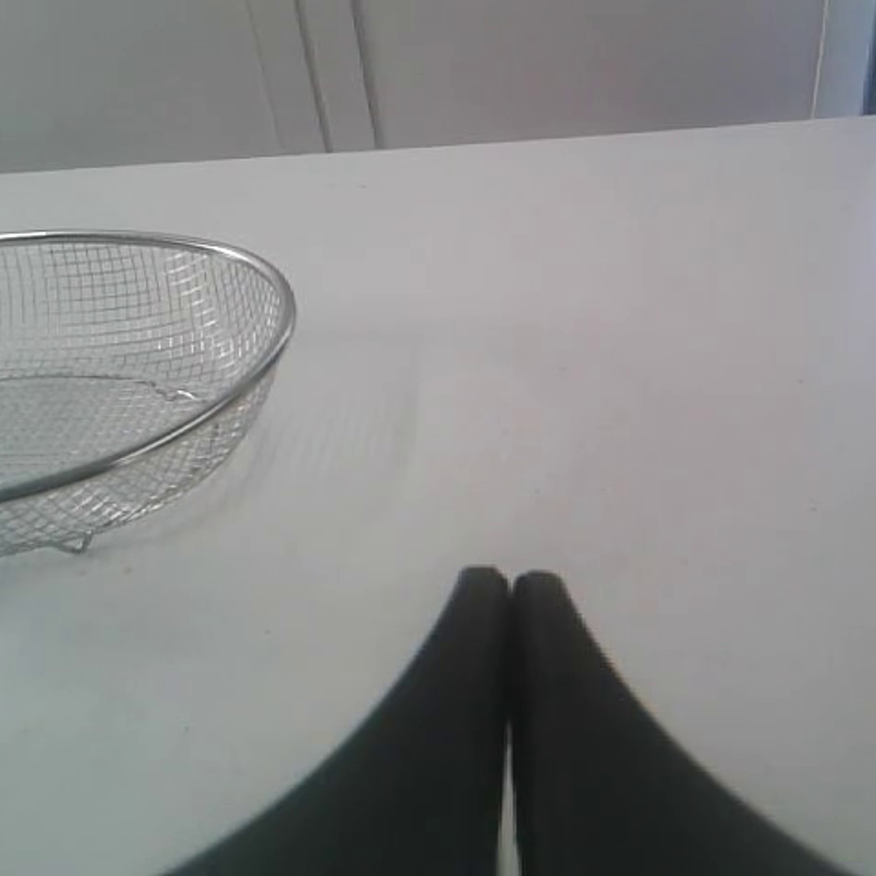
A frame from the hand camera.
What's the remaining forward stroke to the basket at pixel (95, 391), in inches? 12.9in.
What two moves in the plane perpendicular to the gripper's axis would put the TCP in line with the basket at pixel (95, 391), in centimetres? Left by 20.3cm / down by 8.2cm.
